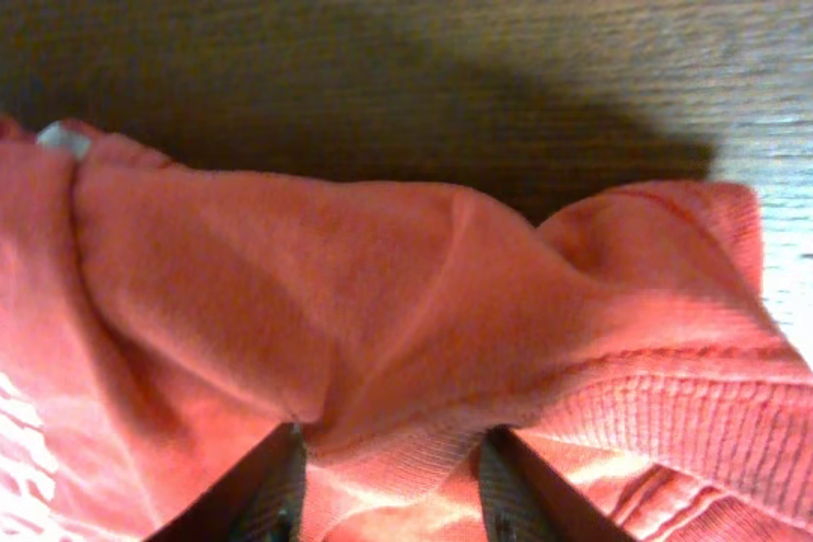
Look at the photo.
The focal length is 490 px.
### Say whether the cloth @ <187, 307> is less than 2.3 cm from the pincer tips.
a: Yes
b: No
b

